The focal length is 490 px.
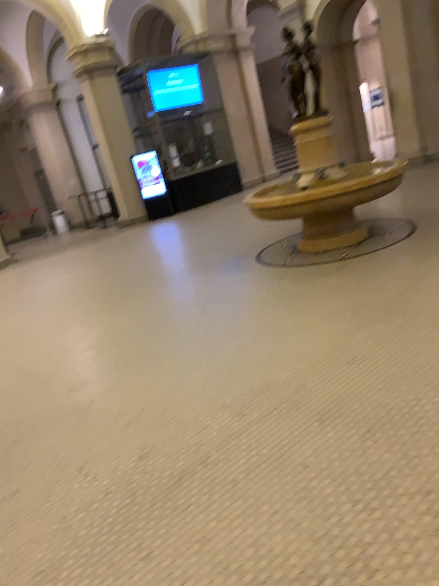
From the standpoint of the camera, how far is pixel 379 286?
170 inches

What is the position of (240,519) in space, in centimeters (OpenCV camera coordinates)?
(9, 97, 202)

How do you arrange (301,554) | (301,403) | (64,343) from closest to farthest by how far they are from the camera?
(301,554) → (301,403) → (64,343)

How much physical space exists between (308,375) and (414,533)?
1.37 meters

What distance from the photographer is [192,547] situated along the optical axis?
6.37ft

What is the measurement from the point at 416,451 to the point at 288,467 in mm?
575

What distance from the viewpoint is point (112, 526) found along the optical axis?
218 cm

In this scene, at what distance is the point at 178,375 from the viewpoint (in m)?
3.54

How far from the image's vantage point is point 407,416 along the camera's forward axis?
2.41 meters

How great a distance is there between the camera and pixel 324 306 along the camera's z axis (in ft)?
13.6

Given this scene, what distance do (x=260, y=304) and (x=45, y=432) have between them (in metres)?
2.22

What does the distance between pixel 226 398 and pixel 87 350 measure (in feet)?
6.52

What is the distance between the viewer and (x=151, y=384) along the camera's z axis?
3.50 m

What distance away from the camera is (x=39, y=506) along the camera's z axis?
2.46 metres

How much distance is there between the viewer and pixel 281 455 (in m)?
2.36

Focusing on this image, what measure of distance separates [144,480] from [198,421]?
526 millimetres

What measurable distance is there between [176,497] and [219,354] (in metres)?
1.54

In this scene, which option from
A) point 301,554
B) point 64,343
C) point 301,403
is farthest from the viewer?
point 64,343

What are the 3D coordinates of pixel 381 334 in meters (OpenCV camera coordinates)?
(1.13, 0.33, 3.37)

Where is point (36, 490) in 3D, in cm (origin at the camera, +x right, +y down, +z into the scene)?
(-97, 109, 260)

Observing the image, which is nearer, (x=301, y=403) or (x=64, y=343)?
(x=301, y=403)

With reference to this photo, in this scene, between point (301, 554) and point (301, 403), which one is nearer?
point (301, 554)
